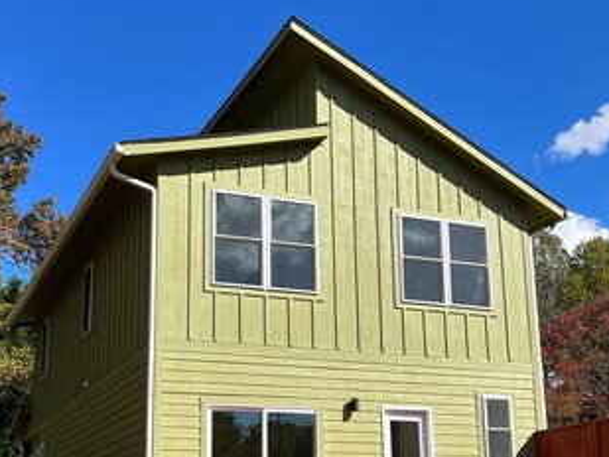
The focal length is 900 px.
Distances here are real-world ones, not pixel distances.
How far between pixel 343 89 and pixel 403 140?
118 cm

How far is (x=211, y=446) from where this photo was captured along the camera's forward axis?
442 inches

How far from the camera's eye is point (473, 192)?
1398cm

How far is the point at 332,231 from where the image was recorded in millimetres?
12759

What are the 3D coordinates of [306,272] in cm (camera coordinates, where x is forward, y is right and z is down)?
(1247, 3, 63)

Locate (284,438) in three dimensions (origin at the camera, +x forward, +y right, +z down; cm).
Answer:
(1154, -26, 275)

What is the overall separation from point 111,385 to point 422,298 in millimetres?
4721

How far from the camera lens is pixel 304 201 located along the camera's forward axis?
12764mm

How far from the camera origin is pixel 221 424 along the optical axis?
37.3 ft

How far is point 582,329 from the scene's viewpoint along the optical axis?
38.1m

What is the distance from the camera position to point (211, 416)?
11339 millimetres

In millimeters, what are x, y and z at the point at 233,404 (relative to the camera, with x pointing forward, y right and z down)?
(11409, -914, 2277)

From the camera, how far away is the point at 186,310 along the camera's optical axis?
11.6 metres

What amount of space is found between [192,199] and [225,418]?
2.93 m

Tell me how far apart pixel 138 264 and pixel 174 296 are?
0.94 metres

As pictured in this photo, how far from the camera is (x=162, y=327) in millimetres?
11343

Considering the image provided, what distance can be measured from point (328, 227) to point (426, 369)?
2461mm
